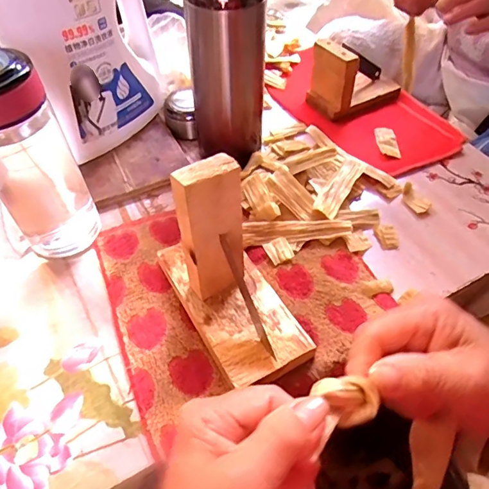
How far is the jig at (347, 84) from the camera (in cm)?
54.2
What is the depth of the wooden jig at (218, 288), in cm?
32.0
